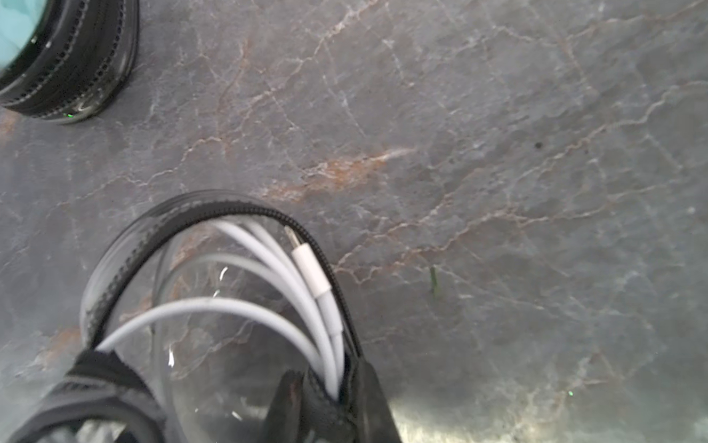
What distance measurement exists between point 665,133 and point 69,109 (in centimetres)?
21.3

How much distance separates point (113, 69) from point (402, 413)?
16.5 cm

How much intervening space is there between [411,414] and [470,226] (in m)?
0.06

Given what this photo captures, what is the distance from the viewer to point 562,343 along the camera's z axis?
121 millimetres

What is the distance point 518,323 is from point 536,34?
0.286ft

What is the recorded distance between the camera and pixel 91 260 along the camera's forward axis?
148mm

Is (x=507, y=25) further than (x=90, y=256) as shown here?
No

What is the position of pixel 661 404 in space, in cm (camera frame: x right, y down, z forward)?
(8.8, 4.9, 11.8)

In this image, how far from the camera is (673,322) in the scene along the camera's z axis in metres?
0.12

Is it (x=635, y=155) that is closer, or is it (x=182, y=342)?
(x=635, y=155)

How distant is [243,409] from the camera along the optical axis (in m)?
0.14

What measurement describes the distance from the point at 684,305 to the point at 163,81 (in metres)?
0.19

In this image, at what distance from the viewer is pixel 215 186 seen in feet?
0.45

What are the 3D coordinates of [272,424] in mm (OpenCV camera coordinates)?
(-16, 36, 71)

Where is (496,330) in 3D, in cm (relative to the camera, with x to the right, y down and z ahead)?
(4.5, 3.2, 12.4)

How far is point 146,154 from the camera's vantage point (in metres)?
0.14

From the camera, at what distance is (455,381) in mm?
127

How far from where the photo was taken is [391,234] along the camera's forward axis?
0.13 metres

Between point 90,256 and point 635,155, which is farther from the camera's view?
point 90,256

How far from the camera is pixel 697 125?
0.373ft

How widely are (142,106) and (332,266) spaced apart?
0.339 ft
